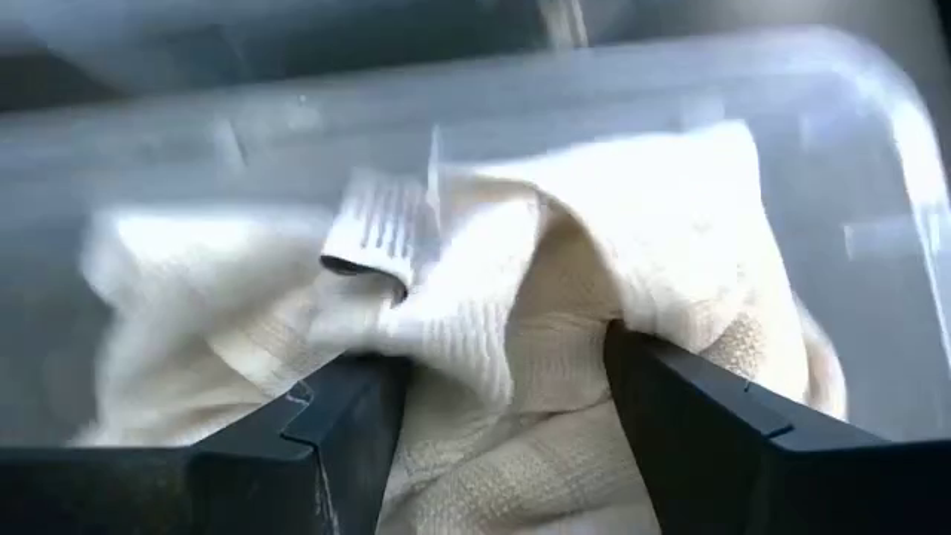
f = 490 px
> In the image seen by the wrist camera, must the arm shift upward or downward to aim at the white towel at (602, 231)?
up
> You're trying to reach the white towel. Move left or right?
right
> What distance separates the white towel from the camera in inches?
approximately 3.8 inches
